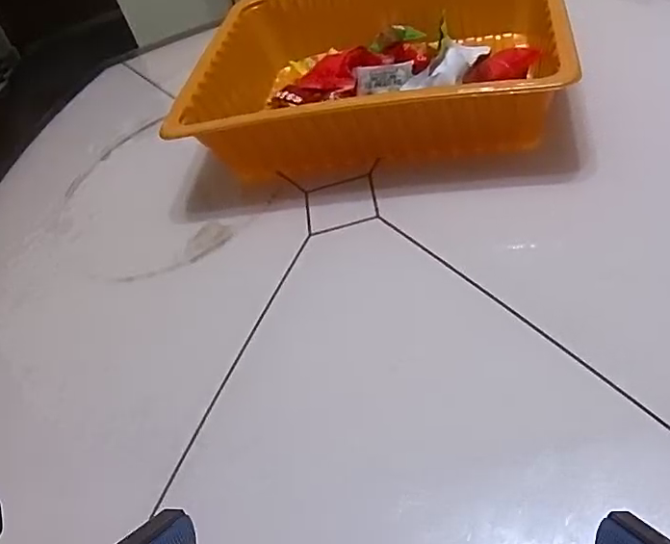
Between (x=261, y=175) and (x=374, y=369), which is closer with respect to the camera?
(x=374, y=369)

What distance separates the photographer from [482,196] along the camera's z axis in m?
0.45

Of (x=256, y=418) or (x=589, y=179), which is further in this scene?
(x=589, y=179)

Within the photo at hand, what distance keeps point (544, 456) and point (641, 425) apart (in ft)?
0.16

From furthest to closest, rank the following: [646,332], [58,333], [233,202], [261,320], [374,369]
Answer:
[233,202], [58,333], [261,320], [374,369], [646,332]

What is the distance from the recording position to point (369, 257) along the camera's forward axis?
436 mm

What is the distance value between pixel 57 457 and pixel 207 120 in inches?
10.20

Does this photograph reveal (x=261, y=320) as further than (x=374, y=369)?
Yes

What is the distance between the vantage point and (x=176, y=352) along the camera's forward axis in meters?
0.43

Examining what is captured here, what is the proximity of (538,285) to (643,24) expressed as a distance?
309 mm

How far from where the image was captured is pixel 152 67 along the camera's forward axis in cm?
72.7

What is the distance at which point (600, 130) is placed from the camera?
462mm

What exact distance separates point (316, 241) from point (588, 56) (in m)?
0.27

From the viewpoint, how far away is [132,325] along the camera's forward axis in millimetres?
456

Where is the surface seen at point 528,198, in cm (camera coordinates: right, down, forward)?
(11.9, -4.7, 43.3)

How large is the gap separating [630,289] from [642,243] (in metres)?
0.04

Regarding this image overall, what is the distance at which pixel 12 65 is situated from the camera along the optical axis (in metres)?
3.02

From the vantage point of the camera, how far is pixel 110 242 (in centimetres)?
52.7

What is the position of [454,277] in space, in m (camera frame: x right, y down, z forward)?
(0.068, 0.003, 0.405)

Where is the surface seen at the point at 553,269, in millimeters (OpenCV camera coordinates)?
(121, -3, 390)

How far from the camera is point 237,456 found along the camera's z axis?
1.191 ft

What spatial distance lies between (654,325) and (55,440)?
34.9cm

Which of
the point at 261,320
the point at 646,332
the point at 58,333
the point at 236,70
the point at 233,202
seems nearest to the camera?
the point at 646,332
